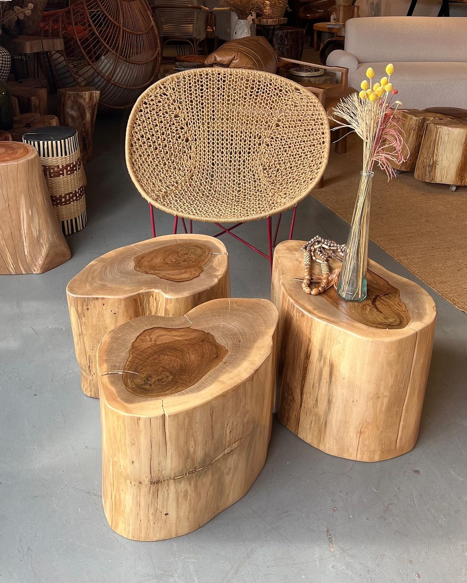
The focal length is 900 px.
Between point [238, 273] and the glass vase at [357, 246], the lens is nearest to the glass vase at [357, 246].
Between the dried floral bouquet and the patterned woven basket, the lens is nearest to the dried floral bouquet.
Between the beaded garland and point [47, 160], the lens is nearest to the beaded garland.
